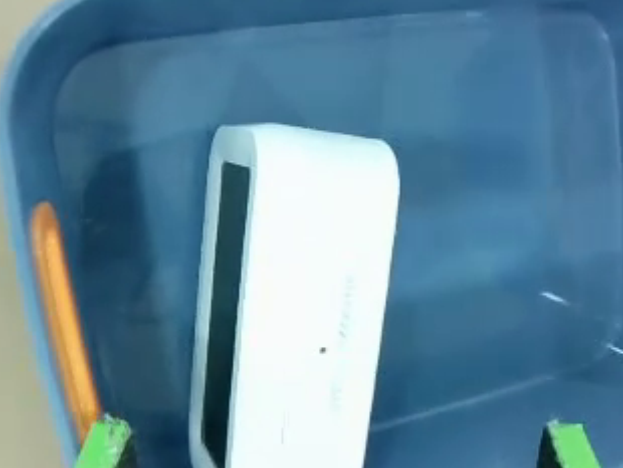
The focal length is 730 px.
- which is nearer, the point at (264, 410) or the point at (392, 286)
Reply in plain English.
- That's the point at (264, 410).
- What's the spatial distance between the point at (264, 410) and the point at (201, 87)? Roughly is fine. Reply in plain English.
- Just about 0.13 m.
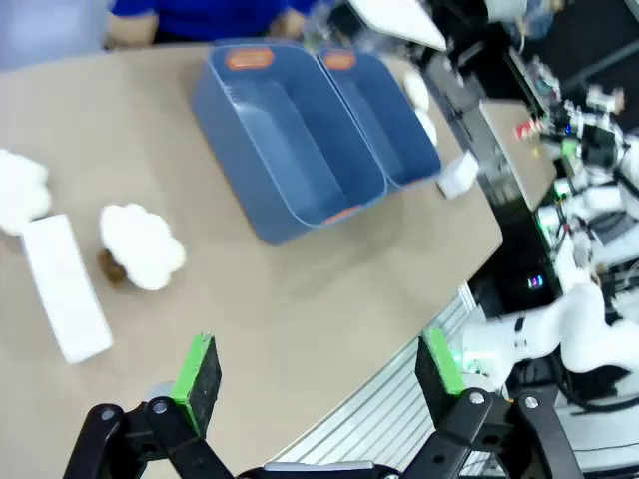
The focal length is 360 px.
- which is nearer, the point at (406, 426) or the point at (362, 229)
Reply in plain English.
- That's the point at (362, 229).
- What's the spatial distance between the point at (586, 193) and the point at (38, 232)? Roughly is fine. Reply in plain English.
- Just about 2.13 m.
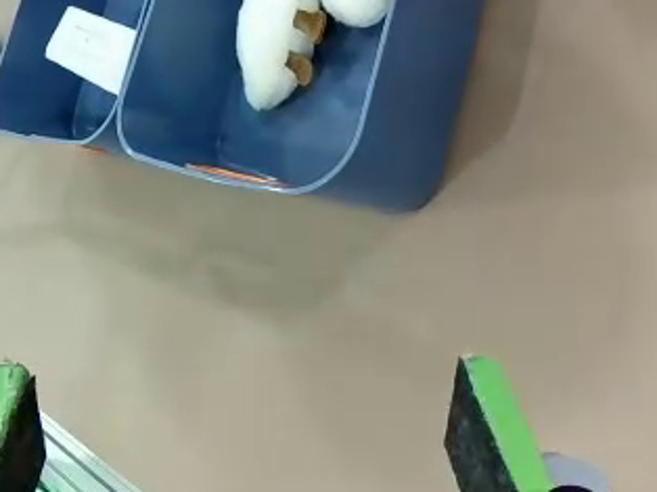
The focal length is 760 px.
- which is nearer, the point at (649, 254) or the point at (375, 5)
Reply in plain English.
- That's the point at (649, 254).
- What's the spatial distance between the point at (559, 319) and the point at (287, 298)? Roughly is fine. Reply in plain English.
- Just about 0.18 m.
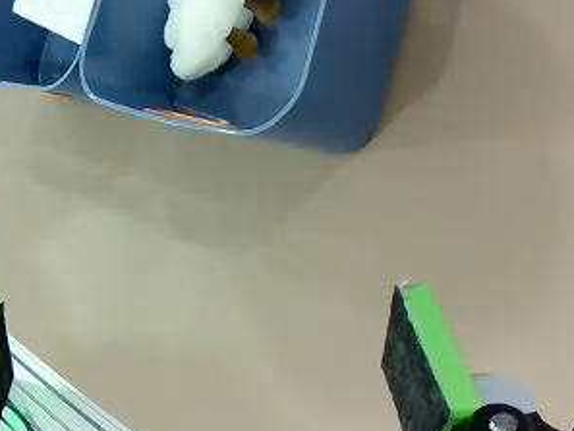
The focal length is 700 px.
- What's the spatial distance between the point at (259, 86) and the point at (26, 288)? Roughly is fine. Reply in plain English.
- Just about 0.31 m.
